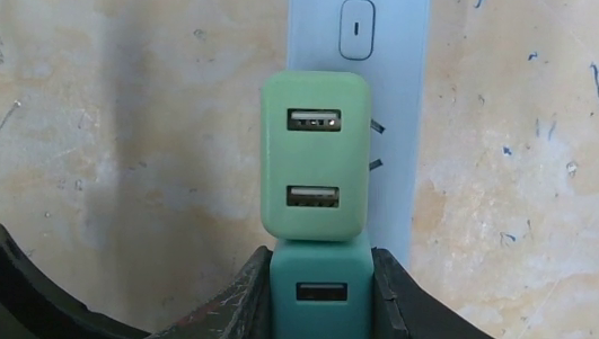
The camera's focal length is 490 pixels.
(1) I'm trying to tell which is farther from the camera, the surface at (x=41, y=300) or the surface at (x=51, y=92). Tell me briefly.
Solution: The surface at (x=51, y=92) is further away.
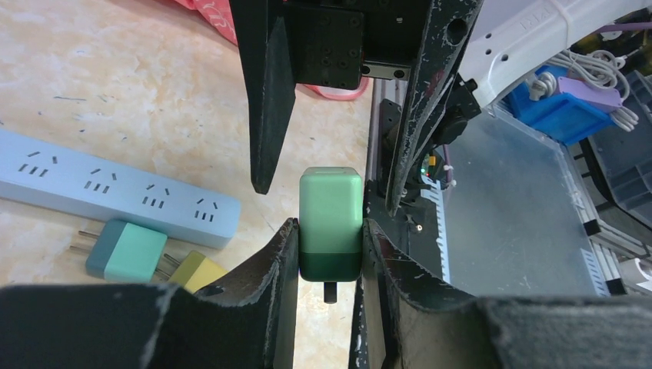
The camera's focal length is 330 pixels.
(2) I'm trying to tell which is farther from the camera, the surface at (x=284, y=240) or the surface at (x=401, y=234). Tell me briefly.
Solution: The surface at (x=401, y=234) is further away.
